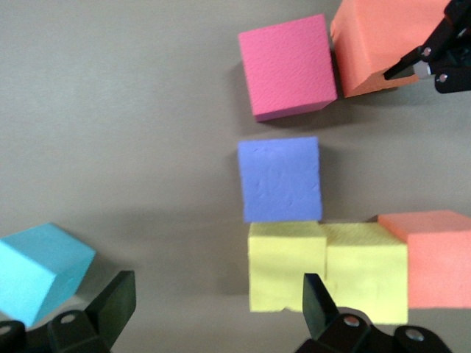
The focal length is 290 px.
Q1. To reach the light blue block @ x=45, y=262 from the image centre, should the gripper move away from or towards the image's left edge?
A: towards
B: away from
A1. A

Q2. Suppose the light blue block @ x=45, y=262 gets flicked horizontally so it leaves the picture as soon as possible. Does it go left or right?
A: right
B: left
A2. B

Q3. In a left-right flipped copy of this picture, which side would the yellow block @ x=287, y=250 be on relative to the orange block @ x=437, y=235, left or right?
A: right
B: left
A3. A

Q4. Suppose the yellow block @ x=287, y=250 stays put and the orange block @ x=437, y=235 gets nudged away from it. Seen from the camera, does the orange block @ x=437, y=235 slide right or left?
A: left
B: right
A4. B

